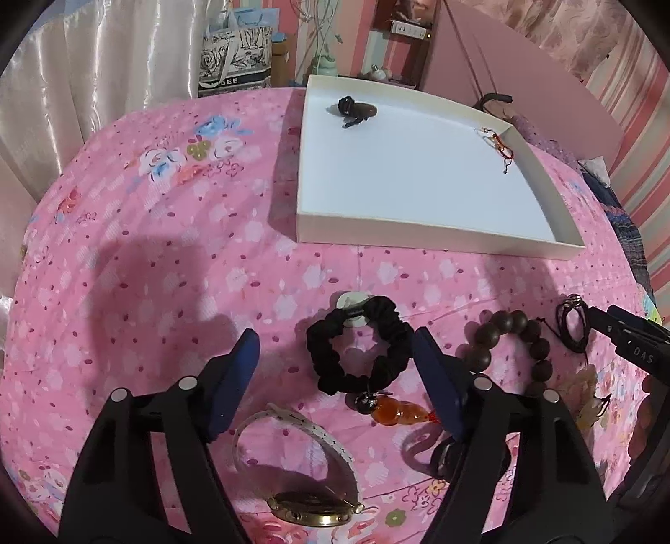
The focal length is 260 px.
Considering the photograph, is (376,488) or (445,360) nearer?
(445,360)

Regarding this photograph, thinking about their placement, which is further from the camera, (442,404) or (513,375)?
(513,375)

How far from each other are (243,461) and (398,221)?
7.00 inches

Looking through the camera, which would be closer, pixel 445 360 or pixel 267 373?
pixel 445 360

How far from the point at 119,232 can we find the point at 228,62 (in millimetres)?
602

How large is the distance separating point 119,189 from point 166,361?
0.562ft

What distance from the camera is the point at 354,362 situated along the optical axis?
151 millimetres

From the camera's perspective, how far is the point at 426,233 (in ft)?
0.574

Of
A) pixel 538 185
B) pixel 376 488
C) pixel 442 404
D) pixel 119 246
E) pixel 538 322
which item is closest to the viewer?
pixel 442 404

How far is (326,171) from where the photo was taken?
22.2cm

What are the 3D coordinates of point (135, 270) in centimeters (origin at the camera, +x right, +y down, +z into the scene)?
(-14.6, 0.2, 14.9)

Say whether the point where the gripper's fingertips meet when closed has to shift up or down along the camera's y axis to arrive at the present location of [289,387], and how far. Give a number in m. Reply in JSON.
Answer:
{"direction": "down", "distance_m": 0.035}

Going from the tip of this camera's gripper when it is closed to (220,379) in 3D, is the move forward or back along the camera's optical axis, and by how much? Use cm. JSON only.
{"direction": "back", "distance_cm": 5.6}

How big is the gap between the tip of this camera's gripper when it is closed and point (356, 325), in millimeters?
34

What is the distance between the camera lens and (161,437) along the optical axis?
10.5 centimetres

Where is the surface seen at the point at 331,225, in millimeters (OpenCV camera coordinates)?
(-2, -27, 165)

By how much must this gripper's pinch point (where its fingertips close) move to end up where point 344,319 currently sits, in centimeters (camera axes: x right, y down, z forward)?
(0.6, -0.3, 2.5)

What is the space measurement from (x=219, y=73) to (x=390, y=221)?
2.202ft

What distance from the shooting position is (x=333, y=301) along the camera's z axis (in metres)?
0.168

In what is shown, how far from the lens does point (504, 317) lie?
16.2 cm

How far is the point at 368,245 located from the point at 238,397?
0.454 feet

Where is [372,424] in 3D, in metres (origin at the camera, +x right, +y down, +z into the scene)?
(0.023, 0.094, 0.133)

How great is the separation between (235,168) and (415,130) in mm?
218

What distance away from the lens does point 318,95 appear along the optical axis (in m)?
0.284

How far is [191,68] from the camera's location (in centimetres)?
36.6

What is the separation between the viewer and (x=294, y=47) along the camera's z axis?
0.766 m

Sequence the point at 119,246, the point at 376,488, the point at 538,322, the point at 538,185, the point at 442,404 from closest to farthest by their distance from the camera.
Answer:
1. the point at 442,404
2. the point at 376,488
3. the point at 119,246
4. the point at 538,322
5. the point at 538,185
